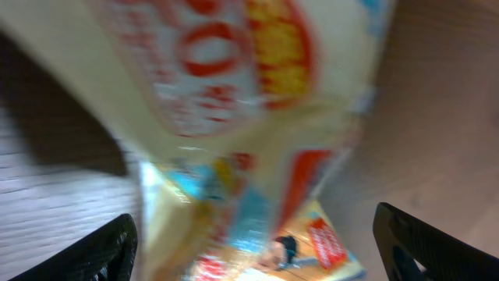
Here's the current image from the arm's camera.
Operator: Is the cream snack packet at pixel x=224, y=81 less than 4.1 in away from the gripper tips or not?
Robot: yes
